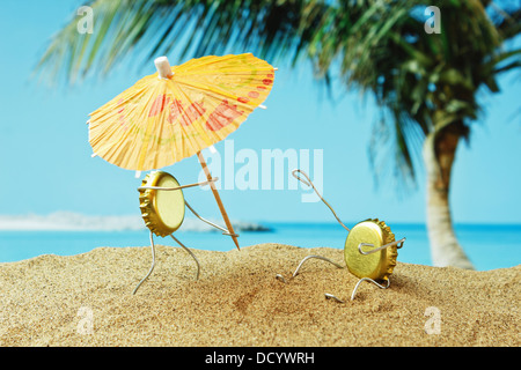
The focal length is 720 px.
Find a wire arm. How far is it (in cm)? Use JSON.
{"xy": [317, 193], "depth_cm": 34.7}
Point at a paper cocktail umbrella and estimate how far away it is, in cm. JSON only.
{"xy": [180, 113], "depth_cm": 32.2}
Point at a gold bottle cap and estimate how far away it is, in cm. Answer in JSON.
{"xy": [161, 204], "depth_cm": 33.3}
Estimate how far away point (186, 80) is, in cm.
33.7
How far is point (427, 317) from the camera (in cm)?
31.7
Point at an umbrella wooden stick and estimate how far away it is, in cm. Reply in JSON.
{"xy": [218, 198], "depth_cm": 33.7}
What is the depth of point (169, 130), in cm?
31.7
